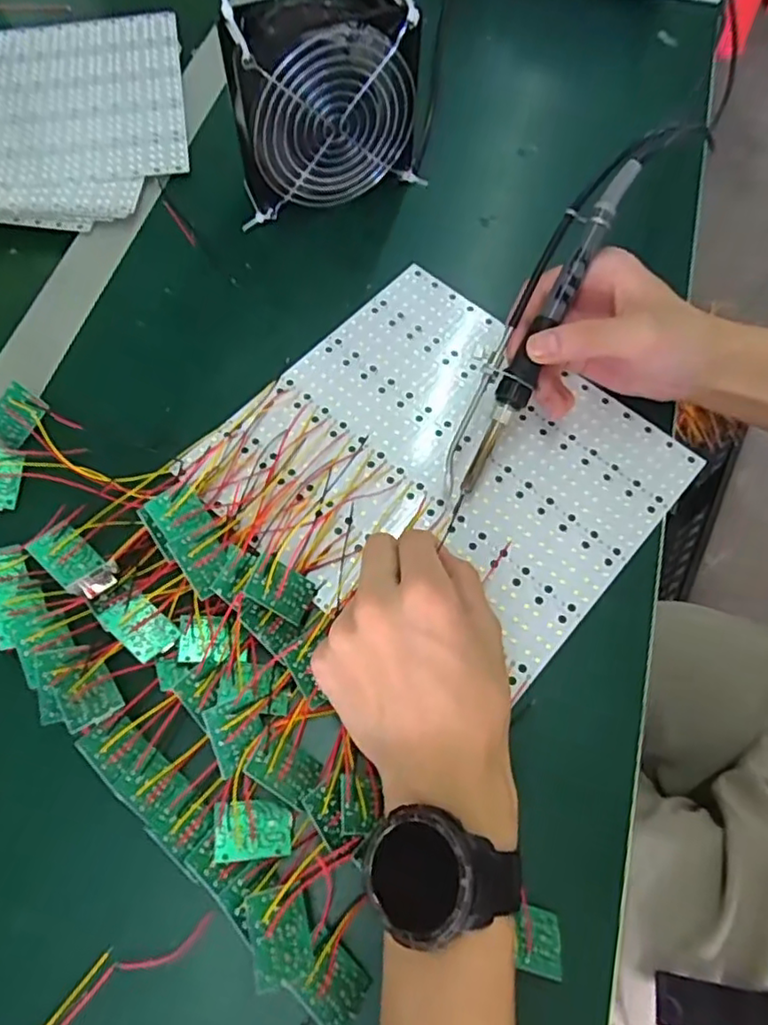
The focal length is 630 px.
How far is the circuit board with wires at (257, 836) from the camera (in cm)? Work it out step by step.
Opposite edges: (214, 832), (292, 832)
Physical span: about 3.6 cm
Span in pixels = 292 - 214 = 78 px
Distance = focal length * physical span / span in pixels = 630 * 3.6 / 78 = 29.1 cm
